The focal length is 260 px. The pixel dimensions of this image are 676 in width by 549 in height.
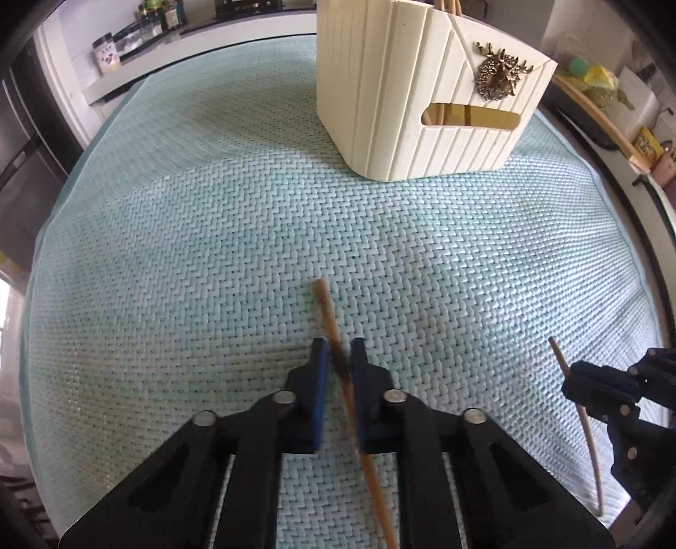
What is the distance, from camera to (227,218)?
0.163 m

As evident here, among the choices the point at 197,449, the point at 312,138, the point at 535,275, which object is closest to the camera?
the point at 197,449

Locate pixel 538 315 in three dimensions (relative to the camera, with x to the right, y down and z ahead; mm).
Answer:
(141, 25, 141)

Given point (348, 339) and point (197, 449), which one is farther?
point (348, 339)

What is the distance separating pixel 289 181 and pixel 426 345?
0.460ft

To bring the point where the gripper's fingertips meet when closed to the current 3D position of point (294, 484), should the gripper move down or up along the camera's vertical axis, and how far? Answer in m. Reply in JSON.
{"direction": "down", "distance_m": 0.068}

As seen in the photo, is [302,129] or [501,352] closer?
[501,352]

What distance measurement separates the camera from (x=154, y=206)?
0.538 feet

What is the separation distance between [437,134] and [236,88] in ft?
0.871

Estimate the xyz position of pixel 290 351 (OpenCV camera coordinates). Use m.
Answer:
(-0.024, 0.037, 0.129)

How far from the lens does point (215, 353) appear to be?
0.415 feet

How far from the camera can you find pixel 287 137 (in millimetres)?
200

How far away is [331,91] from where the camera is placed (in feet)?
0.518

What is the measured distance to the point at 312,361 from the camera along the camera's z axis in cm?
10.2

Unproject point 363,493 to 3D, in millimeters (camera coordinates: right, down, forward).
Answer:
(14, 108, 99)

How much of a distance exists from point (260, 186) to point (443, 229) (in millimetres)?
132

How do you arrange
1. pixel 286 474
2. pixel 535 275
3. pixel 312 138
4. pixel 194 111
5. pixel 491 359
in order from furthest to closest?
pixel 194 111
pixel 312 138
pixel 535 275
pixel 491 359
pixel 286 474

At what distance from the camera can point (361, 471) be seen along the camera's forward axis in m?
0.104

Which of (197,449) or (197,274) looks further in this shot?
(197,274)

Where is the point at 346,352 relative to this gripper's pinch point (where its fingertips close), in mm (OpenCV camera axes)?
(5, 2, 0)

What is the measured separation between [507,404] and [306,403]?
4.77 inches

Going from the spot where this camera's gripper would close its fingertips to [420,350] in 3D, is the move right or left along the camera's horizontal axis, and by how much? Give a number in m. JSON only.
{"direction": "right", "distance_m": 0.045}

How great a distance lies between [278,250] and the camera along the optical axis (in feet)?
0.503

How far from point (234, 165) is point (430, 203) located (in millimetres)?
151

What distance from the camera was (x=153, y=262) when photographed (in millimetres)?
146

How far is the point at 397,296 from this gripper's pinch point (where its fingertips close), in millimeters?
45

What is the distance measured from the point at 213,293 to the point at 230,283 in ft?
0.038
